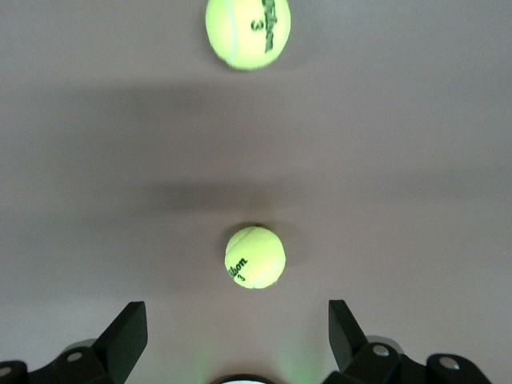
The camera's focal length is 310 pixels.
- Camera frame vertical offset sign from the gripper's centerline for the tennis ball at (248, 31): up
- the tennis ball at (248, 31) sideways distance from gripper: 0.5 centimeters to the right
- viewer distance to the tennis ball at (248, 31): 22.3 centimeters
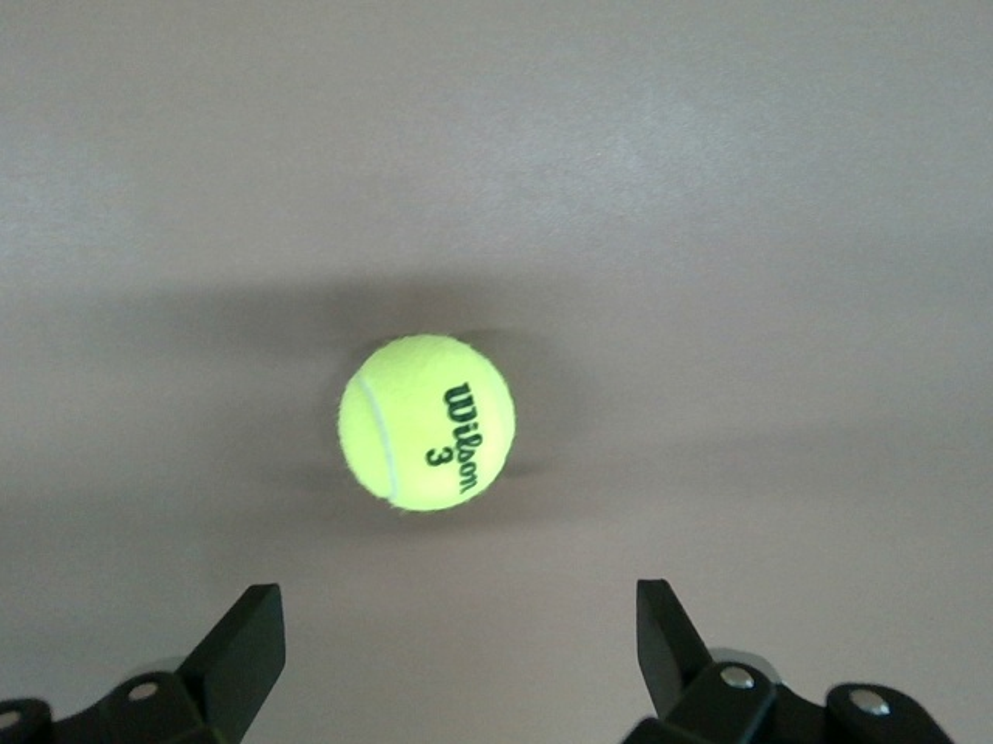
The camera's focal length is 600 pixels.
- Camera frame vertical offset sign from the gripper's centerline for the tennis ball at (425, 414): up
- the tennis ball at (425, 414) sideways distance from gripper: 1.5 centimeters to the left
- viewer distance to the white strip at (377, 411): 21.4 centimeters
